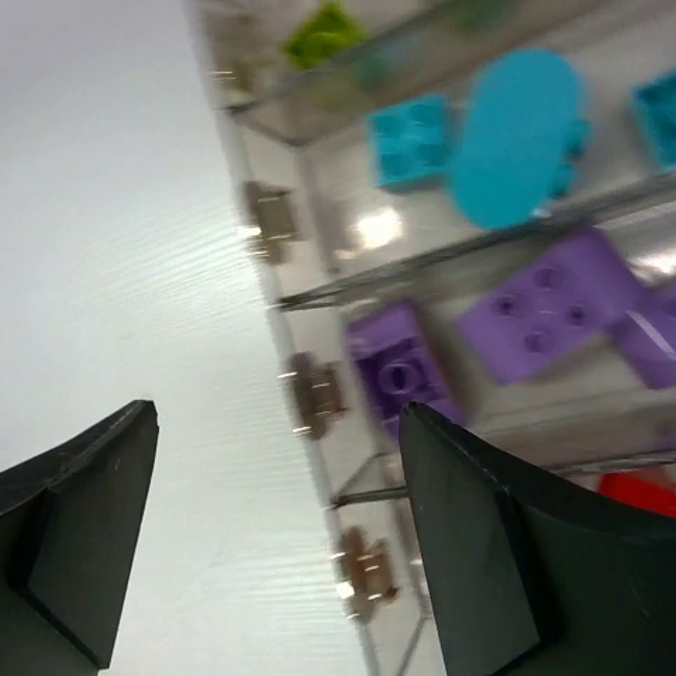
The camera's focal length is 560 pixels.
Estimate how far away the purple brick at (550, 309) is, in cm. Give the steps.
Physical size ~ 5.7 cm
Edges: (483, 360), (621, 257)
Apparent size = sqrt((621 - 483)**2 + (360 - 257)**2) = 172 px
Distance from the camera = focal length * physical size / apparent size = 560 * 5.7 / 172 = 18.6 cm
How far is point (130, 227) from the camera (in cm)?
32.3
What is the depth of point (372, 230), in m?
0.26
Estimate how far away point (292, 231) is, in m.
0.24
